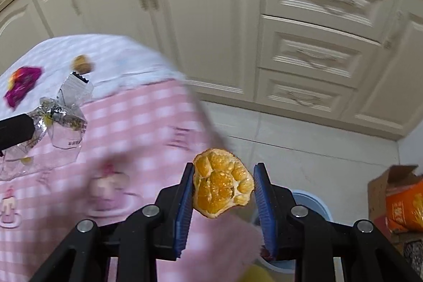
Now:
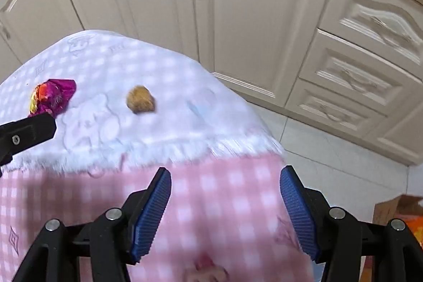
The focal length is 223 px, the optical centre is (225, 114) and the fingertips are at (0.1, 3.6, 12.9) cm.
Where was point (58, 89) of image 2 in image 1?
[29, 71]
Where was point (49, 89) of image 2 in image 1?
[21, 71]
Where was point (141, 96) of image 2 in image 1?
[82, 61]
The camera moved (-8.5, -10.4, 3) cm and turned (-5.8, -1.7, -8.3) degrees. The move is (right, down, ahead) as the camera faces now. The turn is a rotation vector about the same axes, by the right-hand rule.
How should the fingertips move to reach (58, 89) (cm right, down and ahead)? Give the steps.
Same point in image 1: (29, 71)
Lens distortion: too large to triangulate
Estimated depth ≈ 20.8 cm
Right of the camera ≈ -19.9 cm
Down from the camera ≈ -3.0 cm
From the fingertips = (right, down, depth) - fingertips = (-19.9, -3.0, 20.8) - (0.1, 3.6, 12.9) = (-20.0, -6.6, 7.9) cm
Between the fingers? no
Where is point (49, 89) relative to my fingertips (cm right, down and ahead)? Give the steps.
Same point in image 1: (21, 71)
Lens distortion: too large to triangulate
Estimated depth ≈ 19.7 cm
Right of the camera ≈ -20.6 cm
Down from the camera ≈ -2.9 cm
From the fingertips = (right, down, depth) - fingertips = (-20.6, -2.9, 19.7) - (0.1, 3.6, 12.9) = (-20.7, -6.5, 6.8) cm
Between the fingers? no
